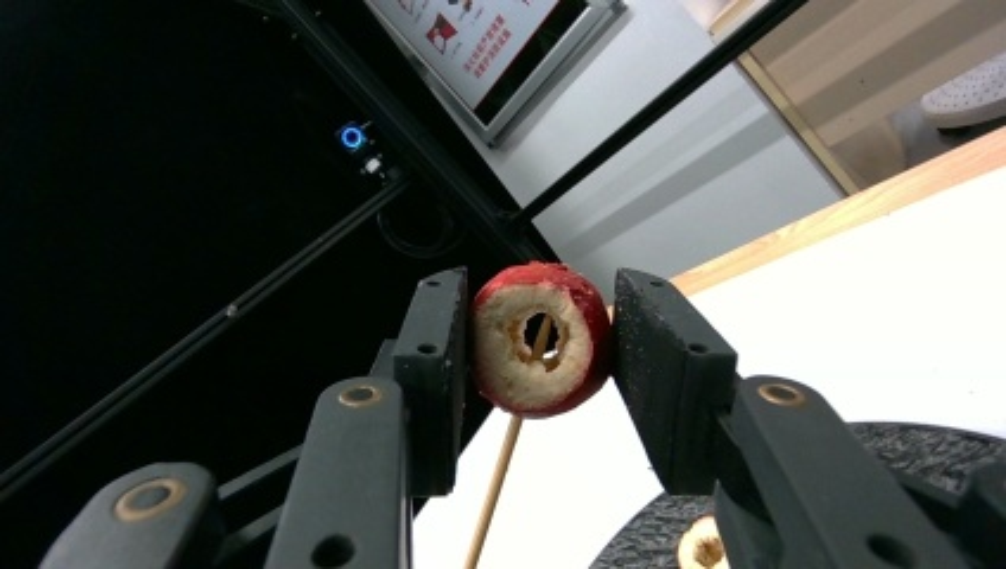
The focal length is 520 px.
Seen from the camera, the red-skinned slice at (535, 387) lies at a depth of 0.09 m.
